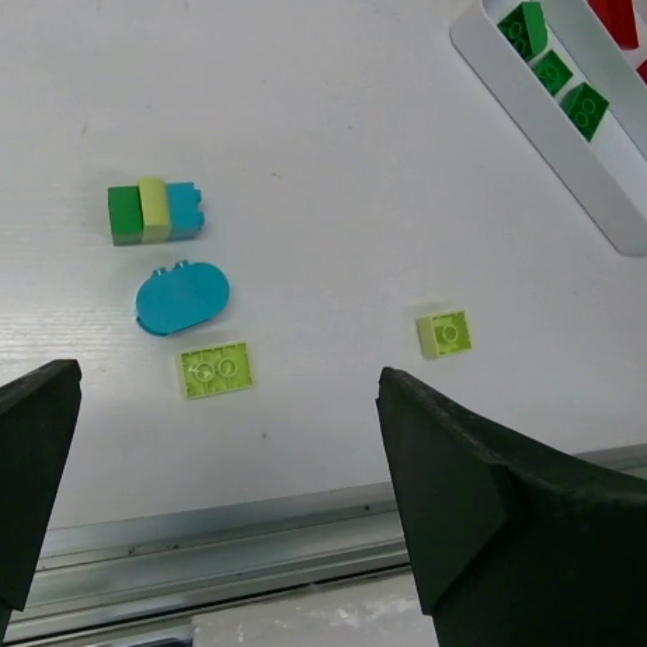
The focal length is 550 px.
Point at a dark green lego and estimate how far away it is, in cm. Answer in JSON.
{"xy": [583, 103], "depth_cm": 47.3}
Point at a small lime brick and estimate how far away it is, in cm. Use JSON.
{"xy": [442, 331], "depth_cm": 41.7}
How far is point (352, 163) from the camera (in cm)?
43.6
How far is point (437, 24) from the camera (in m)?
0.47
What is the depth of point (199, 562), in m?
0.38
